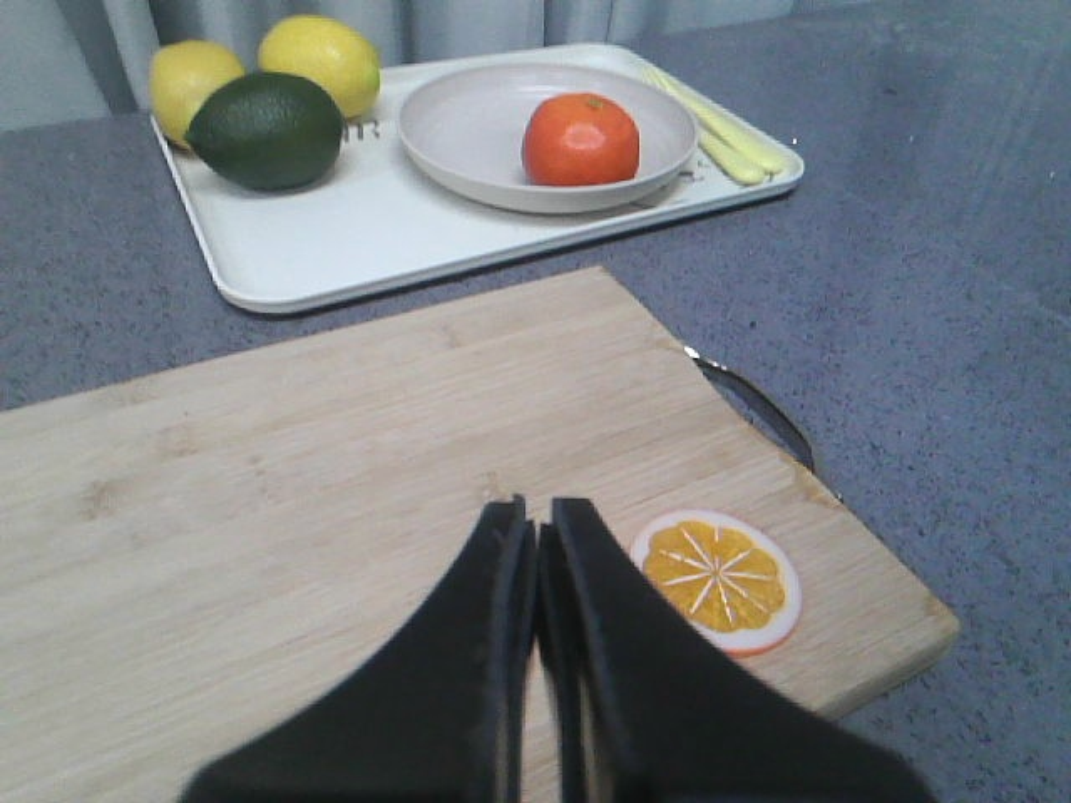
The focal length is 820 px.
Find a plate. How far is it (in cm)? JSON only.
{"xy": [462, 124], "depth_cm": 59.3}
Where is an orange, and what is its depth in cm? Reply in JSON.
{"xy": [581, 141], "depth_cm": 46.6}
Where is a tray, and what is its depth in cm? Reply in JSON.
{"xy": [374, 230], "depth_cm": 47.7}
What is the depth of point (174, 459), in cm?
31.7
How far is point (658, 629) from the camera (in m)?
0.08
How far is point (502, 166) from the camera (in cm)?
54.7
